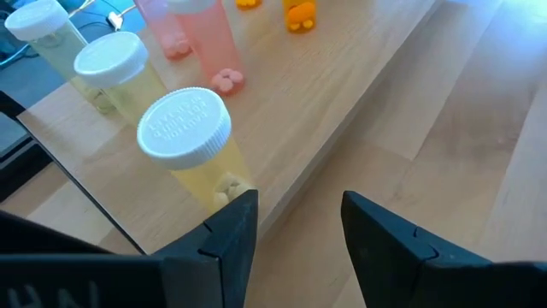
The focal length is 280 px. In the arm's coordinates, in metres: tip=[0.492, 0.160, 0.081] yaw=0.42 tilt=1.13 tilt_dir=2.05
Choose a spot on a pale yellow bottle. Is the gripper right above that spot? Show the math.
Pale yellow bottle: at (113, 67)
Spot straight below the gripper: (309, 270)
Gap right in the picture ≈ -0.065 m
Gap up in the picture ≈ 0.032 m
Picture right, in the arm's axes = (cos(yaw), sin(yaw)) = (cos(0.42), sin(0.42)) = (0.913, 0.408)
Picture up, in the arm's axes = (-sin(yaw), cos(yaw)) = (-0.408, 0.913)
Move = gap right · picture right + gap up · picture up = -0.065 · (0.913, 0.408) + 0.032 · (-0.408, 0.913) = (-0.072, 0.003) m
Goal = tip + move = (0.492, 0.160) + (-0.072, 0.003) = (0.420, 0.163) m
Distance to move = √((-0.072)² + 0.003²) = 0.072 m
Lined up (within 0.02 m)? 0.072 ≥ 0.02, so no
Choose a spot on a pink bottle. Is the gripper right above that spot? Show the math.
Pink bottle: at (200, 14)
Spot straight below the gripper: (309, 270)
Gap right in the picture ≈ -0.041 m
Gap up in the picture ≈ 0.082 m
Picture right, in the arm's axes = (cos(yaw), sin(yaw)) = (cos(0.42), sin(0.42)) = (0.913, 0.408)
Picture up, in the arm's axes = (-sin(yaw), cos(yaw)) = (-0.408, 0.913)
Move = gap right · picture right + gap up · picture up = -0.041 · (0.913, 0.408) + 0.082 · (-0.408, 0.913) = (-0.071, 0.058) m
Goal = tip + move = (0.492, 0.160) + (-0.071, 0.058) = (0.421, 0.218) m
Distance to move = √((-0.071)² + 0.058²) = 0.092 m
Lined up (within 0.02 m)? 0.092 ≥ 0.02, so no
